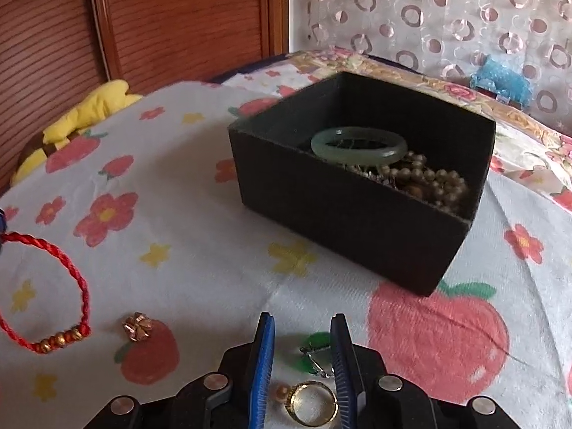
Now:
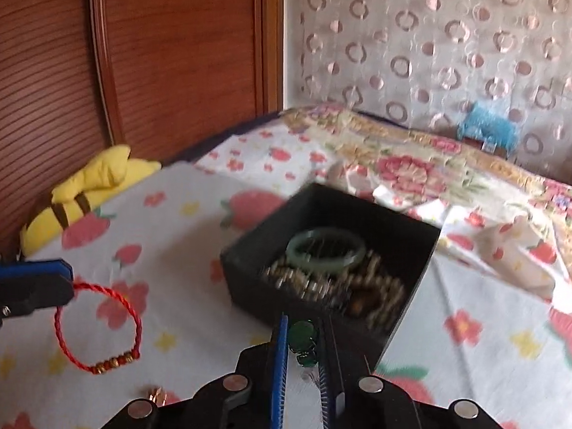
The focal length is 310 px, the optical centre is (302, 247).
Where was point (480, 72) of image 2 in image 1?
[494, 25]
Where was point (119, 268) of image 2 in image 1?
[106, 181]
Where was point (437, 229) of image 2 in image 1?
[492, 122]
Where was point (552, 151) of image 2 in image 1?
[566, 111]
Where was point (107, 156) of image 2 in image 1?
[102, 91]
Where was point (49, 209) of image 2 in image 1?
[39, 149]
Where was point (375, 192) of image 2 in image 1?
hidden
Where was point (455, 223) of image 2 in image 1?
hidden
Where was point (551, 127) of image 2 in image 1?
[566, 87]
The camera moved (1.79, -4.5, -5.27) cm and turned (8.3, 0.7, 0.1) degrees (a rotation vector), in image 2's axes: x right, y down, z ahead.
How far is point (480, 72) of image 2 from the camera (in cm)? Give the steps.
Match in image 1: (494, 25)
Lens distortion: too large to triangulate
Depth by eye ≈ 141.2 cm
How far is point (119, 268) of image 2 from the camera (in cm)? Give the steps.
Match in image 1: (106, 181)
Lens distortion: too large to triangulate
Depth by eye ≈ 27.6 cm
